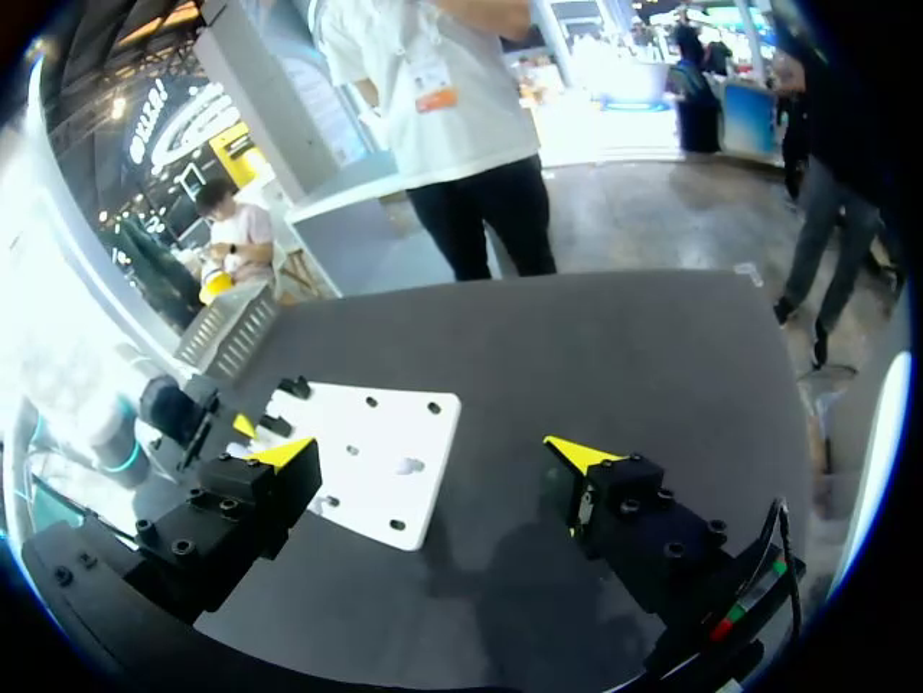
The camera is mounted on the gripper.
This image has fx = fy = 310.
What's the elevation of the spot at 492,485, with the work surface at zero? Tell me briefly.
The spot at 492,485 is 0.0 cm above the work surface.
